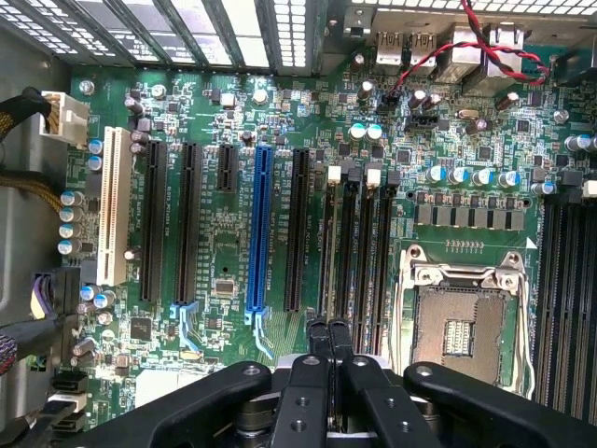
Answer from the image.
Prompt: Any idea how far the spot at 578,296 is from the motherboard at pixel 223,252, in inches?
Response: ~8.0 inches.

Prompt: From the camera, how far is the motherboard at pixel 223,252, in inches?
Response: ~8.3 inches.

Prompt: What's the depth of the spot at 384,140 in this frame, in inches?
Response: ~8.2 inches.

